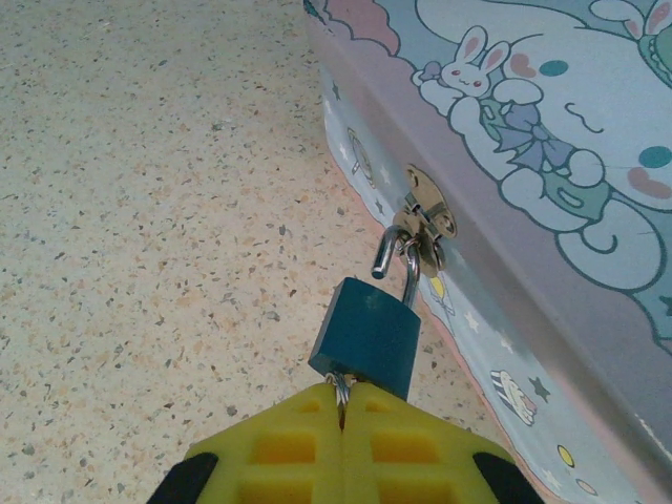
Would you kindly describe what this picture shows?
A yellow gripper is at the base of an open teal padlock hanging from the hasp of a pastel box printed with cartoon characters, on a speckled surface.

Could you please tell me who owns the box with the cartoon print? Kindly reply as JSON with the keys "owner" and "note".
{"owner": null, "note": "The photo can't show who owns the box."}

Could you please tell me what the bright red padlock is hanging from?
It's teal, not red; a metal hasp.

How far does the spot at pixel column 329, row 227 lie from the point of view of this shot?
The picture puts the spot at pixel column 329, row 227 at a depth of 176 mm.

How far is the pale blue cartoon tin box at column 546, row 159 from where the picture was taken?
Measured from the camera, the pale blue cartoon tin box at column 546, row 159 is 94 mm away.

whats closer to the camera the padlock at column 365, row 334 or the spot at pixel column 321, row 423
For the padlock at column 365, row 334 versus the spot at pixel column 321, row 423, closer to the camera is the spot at pixel column 321, row 423.

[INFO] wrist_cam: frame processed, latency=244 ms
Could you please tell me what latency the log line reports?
The log line reports a latency of 244 ms.

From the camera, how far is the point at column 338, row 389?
Relative to the camera, the point at column 338, row 389 sits at a depth of 88 mm.

